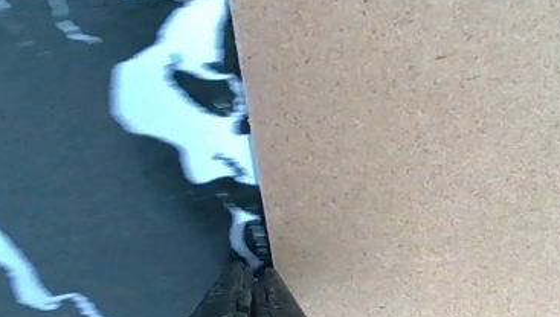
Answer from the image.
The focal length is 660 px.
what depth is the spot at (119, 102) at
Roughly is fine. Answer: 12 cm
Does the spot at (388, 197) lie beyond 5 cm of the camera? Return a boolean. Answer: true
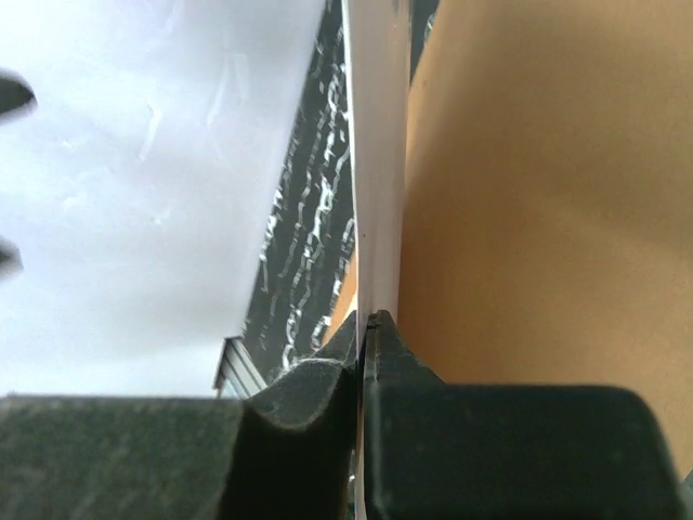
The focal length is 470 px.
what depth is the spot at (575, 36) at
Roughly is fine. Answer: 28 cm
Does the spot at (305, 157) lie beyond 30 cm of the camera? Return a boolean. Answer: true
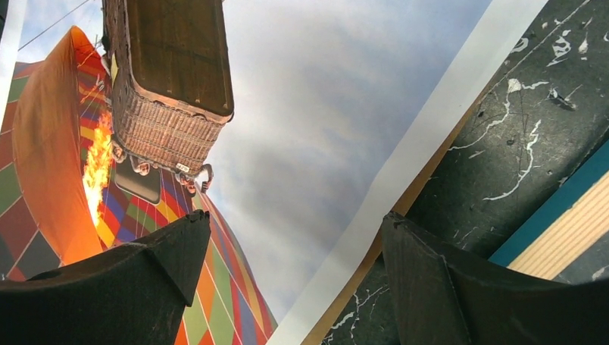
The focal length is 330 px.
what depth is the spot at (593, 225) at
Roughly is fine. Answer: 12 cm
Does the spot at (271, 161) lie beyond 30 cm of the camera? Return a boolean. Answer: false
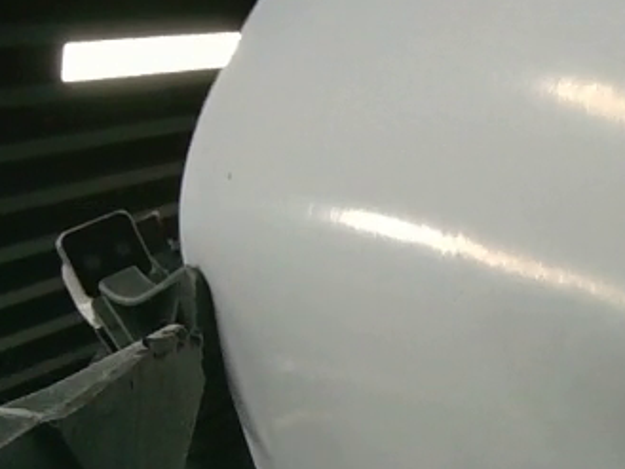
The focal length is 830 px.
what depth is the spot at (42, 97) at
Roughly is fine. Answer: 219 cm
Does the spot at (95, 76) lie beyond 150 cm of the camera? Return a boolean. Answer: true
